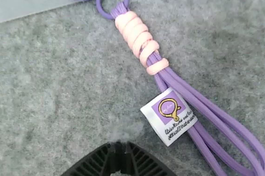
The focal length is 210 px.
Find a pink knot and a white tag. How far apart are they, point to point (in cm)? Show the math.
Pink knot: pixel (138, 32), depth ≈ 13.7 cm
White tag: pixel (169, 116), depth ≈ 13.0 cm
Difference in the image plane ≈ 5.8 cm
Depth difference = 13.7 - 13.0 = 0.7 cm
Distance = sqrt(difference in the image plane^2 + depth difference^2) = sqrt(5.8^2 + 0.7^2) = 5.8 cm
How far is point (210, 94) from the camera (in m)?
0.141
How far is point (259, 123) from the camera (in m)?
0.139
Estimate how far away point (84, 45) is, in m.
0.143
